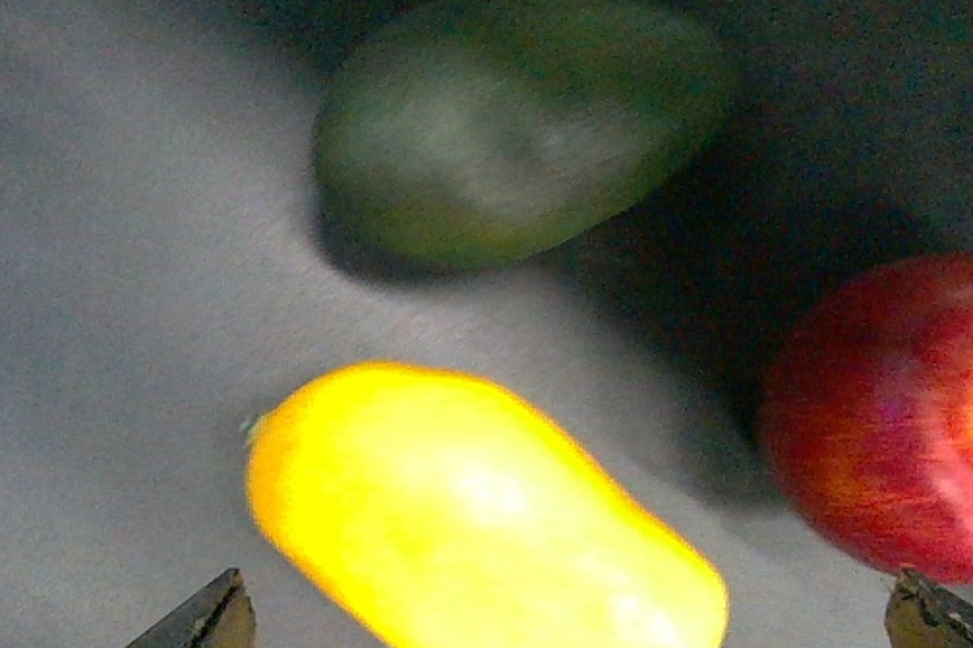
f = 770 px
[request] What's the left-right and up-down distance between where the gripper is pointing and the dull green fruit near x=521, y=118?
[reply] 0.1in left, 1.8in up
[request] What is the forward (approach-axis) distance from the jaw tips to the mango near x=482, y=534?
[reply] Approx. 2.0in
[request] distance left right from fingers to the mango near x=482, y=534?
[reply] 0.4in left
[request] Sideways adjustment for the red apple near x=946, y=418?
[reply] 3.3in right
[request] Along the tool's pointing axis, how far past the tip is the dull green fruit near x=521, y=118?
[reply] Approx. 3.2in
